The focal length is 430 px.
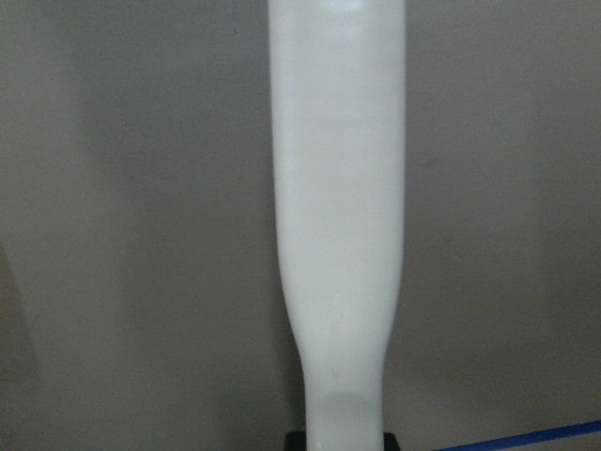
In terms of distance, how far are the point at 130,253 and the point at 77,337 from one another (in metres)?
0.078

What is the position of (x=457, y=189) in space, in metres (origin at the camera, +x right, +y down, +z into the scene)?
(0.108, -0.024, 0.301)

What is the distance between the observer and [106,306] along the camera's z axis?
31.7 centimetres

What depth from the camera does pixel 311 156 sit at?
0.371ft

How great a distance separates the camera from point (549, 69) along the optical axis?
0.285 meters

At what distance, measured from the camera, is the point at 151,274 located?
0.312 meters

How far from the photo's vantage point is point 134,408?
333mm

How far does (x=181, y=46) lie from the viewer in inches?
11.04

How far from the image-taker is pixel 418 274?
31.3 cm

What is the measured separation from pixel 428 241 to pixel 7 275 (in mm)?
302

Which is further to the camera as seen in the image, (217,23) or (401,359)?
(401,359)

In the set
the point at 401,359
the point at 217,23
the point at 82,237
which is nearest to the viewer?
the point at 217,23

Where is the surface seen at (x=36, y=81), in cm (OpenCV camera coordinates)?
(-17.4, -9.4, 28.4)

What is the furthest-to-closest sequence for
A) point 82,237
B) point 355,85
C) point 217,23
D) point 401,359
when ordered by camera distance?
point 401,359 → point 82,237 → point 217,23 → point 355,85

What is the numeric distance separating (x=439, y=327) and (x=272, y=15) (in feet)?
0.878

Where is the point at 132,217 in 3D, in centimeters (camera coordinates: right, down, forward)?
(-11.8, -0.5, 30.3)

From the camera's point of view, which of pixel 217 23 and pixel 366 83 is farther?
pixel 217 23

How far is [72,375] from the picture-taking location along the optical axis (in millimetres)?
327

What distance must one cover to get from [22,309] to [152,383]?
0.358 feet

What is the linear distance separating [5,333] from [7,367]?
2.8 centimetres

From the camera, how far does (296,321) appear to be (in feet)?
0.405
